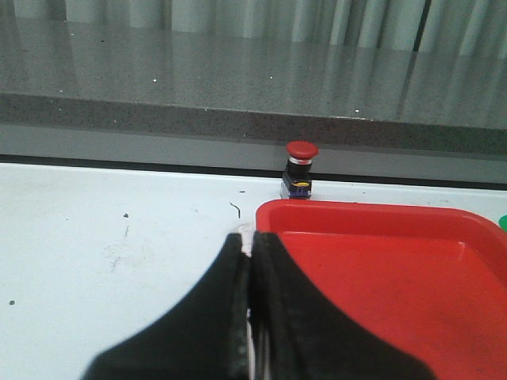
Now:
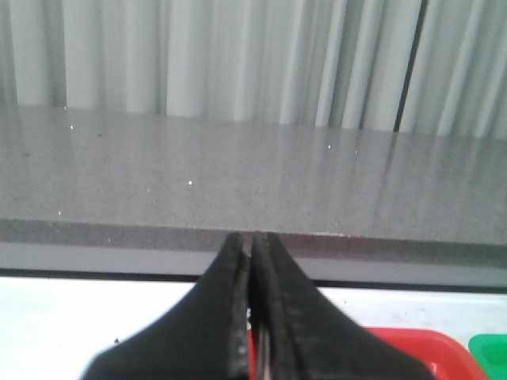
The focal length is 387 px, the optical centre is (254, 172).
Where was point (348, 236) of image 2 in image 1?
[371, 120]
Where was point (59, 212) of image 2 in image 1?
[61, 91]
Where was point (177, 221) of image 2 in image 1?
[187, 102]
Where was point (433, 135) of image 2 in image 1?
[455, 55]
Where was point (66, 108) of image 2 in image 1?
[66, 21]
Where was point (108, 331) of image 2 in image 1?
[118, 206]
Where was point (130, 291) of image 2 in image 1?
[139, 176]
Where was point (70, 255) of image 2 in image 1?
[74, 138]
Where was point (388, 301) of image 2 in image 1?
[409, 191]
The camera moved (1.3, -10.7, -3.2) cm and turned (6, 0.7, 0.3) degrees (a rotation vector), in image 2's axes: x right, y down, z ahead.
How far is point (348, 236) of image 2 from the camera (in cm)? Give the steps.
In image 1: (371, 120)
Lens distortion: small
With the camera's turn undone = (371, 120) rotated by (-6, -0.7, -0.3) degrees = (365, 160)
Shift in y = 160 - 236 = -76 px
Pixels from centre = 160 - 172 = -12 px
Depth = (focal length * move down - pixels from centre * move ahead) / shift = (387 * (-10.7) - (-12) * (-3.2)) / (-76) = (-4140.9 - 38.4) / (-76) = -4179.3 / (-76) = 55.0 cm
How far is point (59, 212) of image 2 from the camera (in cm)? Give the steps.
In image 1: (61, 91)
Lens distortion: small
With the camera's turn undone = (61, 91) rotated by (-6, -0.7, -0.3) degrees = (58, 133)
Shift in y = 133 - 212 = -79 px
Pixels from centre = 133 - 172 = -39 px
Depth = (focal length * move down - pixels from centre * move ahead) / shift = (387 * (-10.7) - (-39) * (-3.2)) / (-79) = (-4140.9 - 124.8) / (-79) = -4265.7 / (-79) = 54.0 cm
